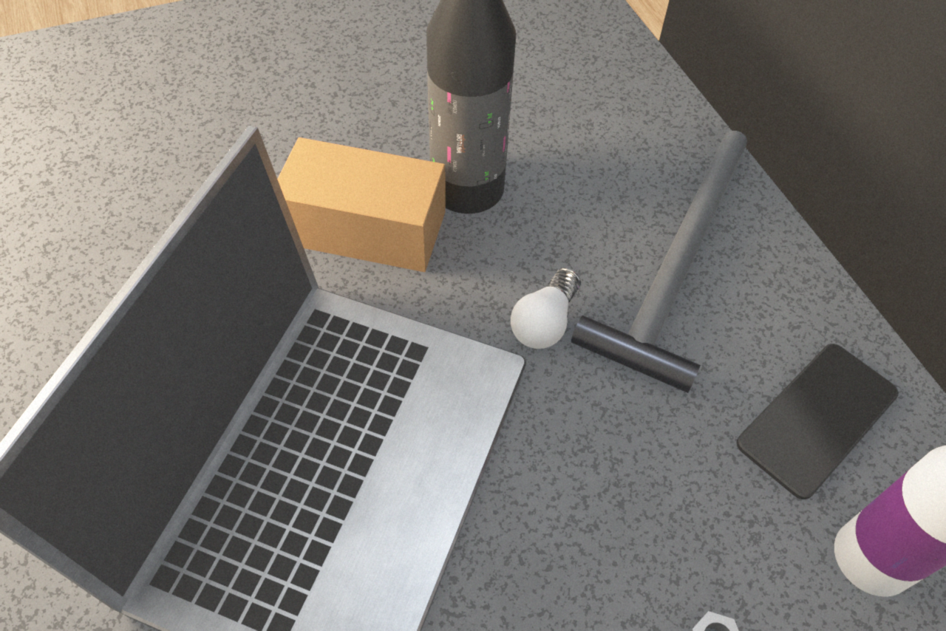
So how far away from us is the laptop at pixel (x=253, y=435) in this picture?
65.8 cm from the camera.

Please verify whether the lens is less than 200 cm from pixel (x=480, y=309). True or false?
true

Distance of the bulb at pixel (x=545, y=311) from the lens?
68.9 cm.

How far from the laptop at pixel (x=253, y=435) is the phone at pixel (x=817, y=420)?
It's about 47.0 cm.

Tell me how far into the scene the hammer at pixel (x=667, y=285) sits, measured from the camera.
Roughly 73.6 cm from the viewpoint.

